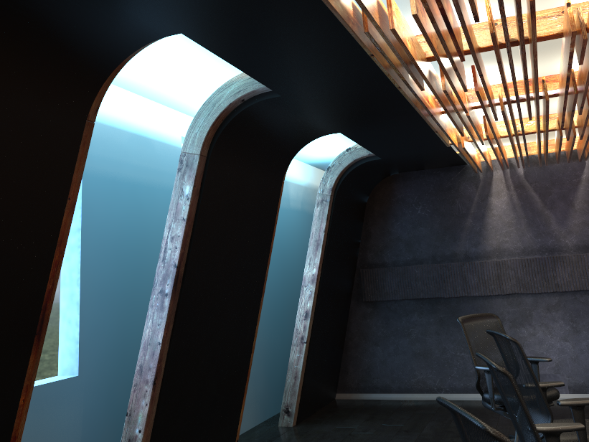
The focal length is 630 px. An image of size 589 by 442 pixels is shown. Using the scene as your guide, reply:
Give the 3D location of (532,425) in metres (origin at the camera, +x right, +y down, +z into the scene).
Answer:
(1.10, 0.93, 3.16)

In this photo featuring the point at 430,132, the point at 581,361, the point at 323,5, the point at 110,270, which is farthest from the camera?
the point at 581,361

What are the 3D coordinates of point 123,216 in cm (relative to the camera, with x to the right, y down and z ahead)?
(-157, -4, 586)

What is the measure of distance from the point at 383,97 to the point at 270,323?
180 inches

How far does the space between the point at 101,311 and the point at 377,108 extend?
2.90 metres

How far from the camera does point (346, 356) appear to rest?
9459mm

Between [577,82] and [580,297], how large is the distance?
401cm

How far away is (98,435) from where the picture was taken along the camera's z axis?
5.40 meters

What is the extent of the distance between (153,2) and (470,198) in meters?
6.79

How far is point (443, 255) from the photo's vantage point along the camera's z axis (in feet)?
29.6

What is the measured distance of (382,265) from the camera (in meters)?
9.33

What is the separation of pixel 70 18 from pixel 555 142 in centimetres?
647

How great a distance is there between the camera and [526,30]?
4.02m

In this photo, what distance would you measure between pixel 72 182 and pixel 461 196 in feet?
21.3

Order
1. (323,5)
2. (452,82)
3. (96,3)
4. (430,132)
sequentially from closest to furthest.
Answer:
(96,3), (323,5), (452,82), (430,132)

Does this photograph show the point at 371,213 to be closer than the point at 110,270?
No

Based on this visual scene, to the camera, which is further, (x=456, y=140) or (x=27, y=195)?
(x=456, y=140)

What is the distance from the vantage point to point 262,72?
414 centimetres

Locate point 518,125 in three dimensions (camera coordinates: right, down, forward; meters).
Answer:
(2.56, -1.09, 7.16)

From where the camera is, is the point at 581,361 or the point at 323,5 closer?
the point at 323,5

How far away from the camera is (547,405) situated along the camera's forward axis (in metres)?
4.38

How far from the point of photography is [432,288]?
9048mm

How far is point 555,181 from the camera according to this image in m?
8.55
